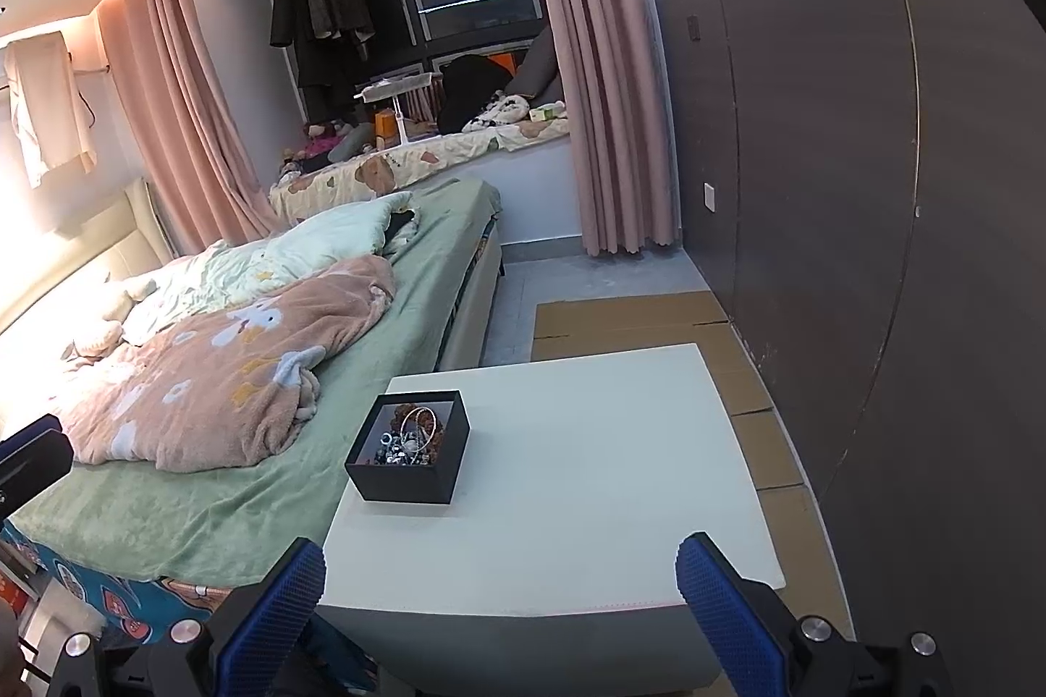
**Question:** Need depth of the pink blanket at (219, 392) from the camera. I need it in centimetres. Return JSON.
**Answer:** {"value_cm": 59.7}

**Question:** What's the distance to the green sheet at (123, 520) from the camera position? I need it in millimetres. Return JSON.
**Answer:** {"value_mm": 537}

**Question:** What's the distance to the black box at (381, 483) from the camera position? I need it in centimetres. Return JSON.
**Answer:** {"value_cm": 45.6}

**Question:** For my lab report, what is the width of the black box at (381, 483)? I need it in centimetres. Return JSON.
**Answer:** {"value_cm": 12.5}

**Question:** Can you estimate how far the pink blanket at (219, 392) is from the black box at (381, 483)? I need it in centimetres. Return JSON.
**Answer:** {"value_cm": 35.7}

